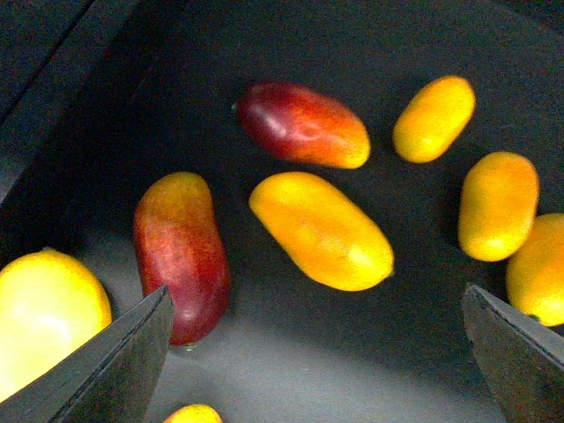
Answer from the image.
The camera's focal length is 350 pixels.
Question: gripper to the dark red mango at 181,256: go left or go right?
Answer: left

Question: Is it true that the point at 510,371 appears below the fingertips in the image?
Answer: yes

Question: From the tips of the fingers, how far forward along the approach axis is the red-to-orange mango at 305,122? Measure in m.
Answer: 0.20 m

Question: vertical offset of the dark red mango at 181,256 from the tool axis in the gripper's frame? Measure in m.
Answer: 0.06 m down

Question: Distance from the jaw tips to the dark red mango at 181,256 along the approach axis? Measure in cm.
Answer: 10 cm

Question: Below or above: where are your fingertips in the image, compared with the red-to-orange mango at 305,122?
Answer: below

